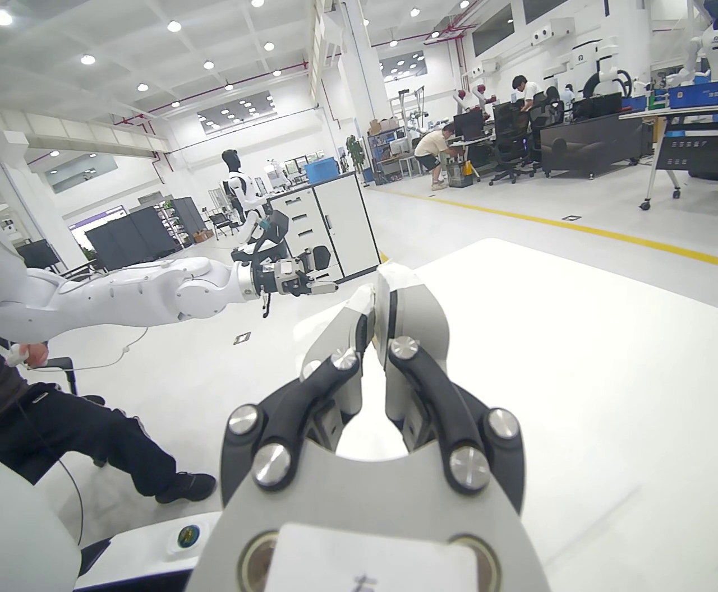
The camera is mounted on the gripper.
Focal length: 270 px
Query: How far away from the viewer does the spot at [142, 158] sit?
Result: The distance from the camera to the spot at [142, 158] is 5.265 m.
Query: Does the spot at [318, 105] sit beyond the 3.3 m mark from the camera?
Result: yes
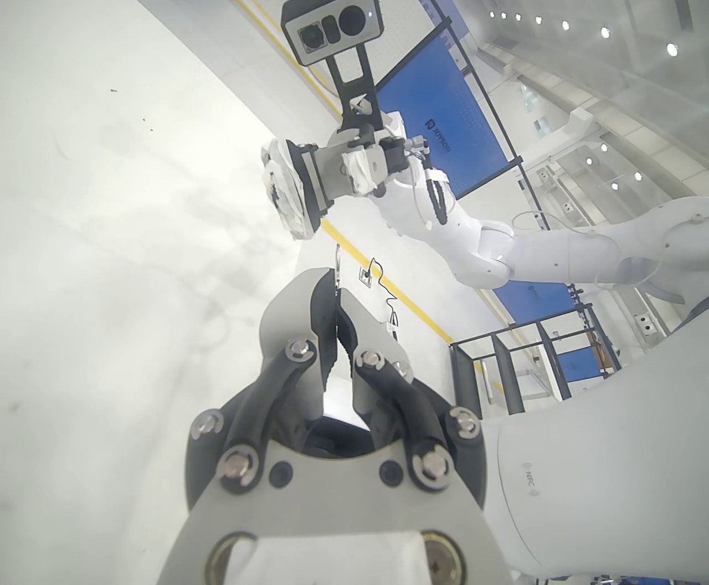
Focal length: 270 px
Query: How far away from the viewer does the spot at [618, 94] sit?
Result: The distance from the camera to the spot at [618, 94] is 3.372 m.
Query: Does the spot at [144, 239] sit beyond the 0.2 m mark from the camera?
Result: yes
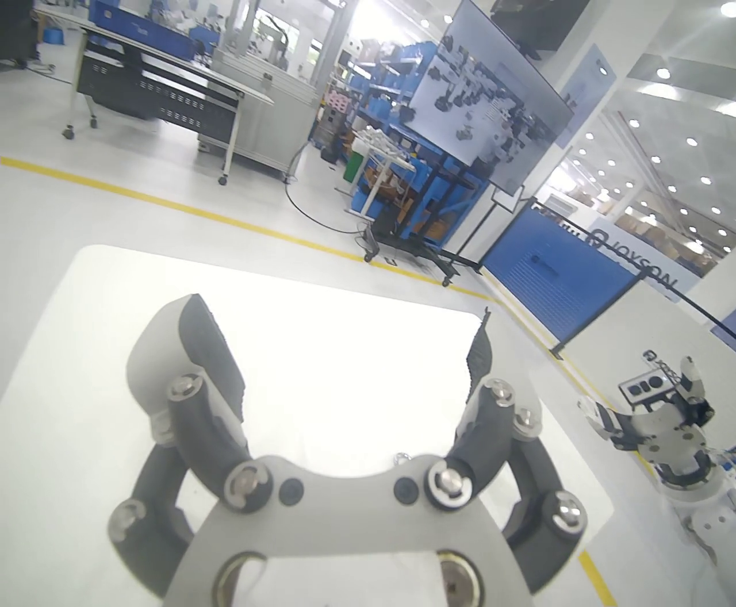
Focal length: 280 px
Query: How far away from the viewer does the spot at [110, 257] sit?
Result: The distance from the camera to the spot at [110, 257] is 0.408 m.
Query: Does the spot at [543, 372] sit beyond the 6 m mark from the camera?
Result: no
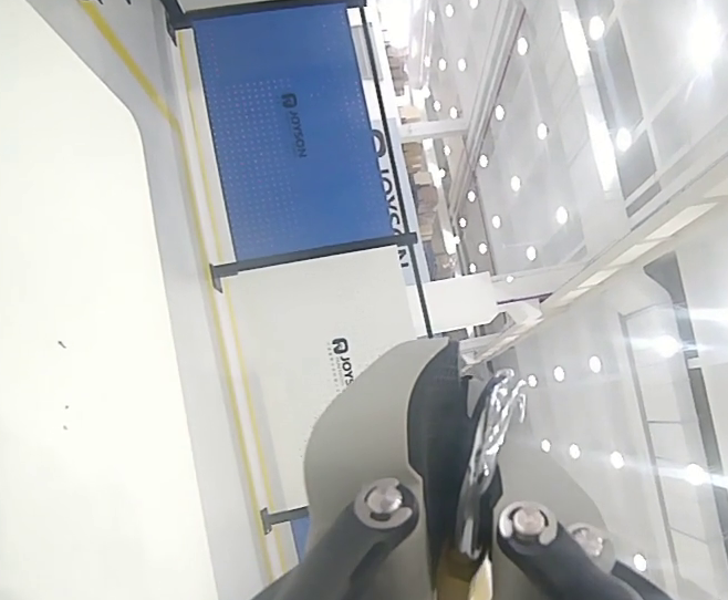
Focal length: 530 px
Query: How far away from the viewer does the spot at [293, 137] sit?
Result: The distance from the camera to the spot at [293, 137] is 3.422 m.
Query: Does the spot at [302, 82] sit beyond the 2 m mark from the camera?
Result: yes
